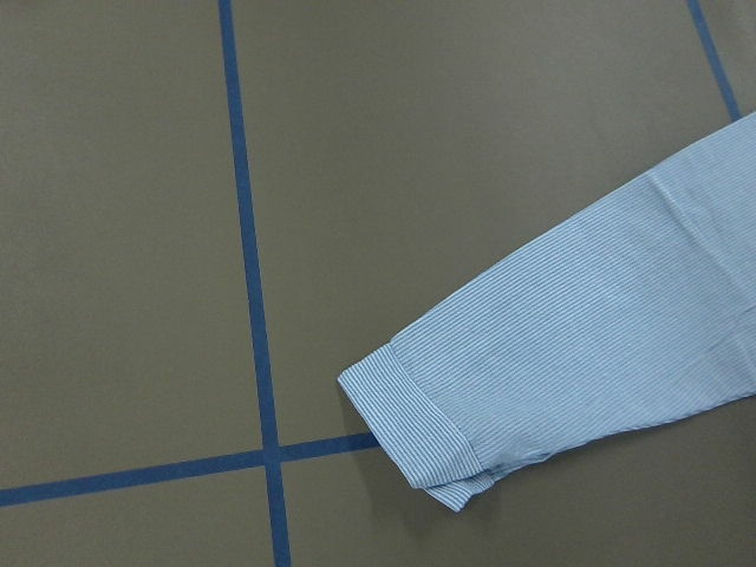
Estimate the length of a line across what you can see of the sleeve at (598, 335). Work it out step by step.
Real size ≈ 15.0 cm
Opposite edges: (540, 236), (653, 426)
Size in pixels = √((653 - 540)² + (426 - 236)²) = 221 px
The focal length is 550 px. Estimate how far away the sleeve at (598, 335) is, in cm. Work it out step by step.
Depth = focal length × real size / size in pixels = 550 × 15.0 / 221 = 37.3 cm
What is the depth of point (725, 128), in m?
0.44
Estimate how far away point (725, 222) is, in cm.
41.9
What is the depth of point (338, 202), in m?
0.40
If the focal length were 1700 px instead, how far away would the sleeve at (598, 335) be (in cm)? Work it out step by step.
Depth = focal length × real size / size in pixels = 1700 × 15.0 / 221 = 115.4 cm
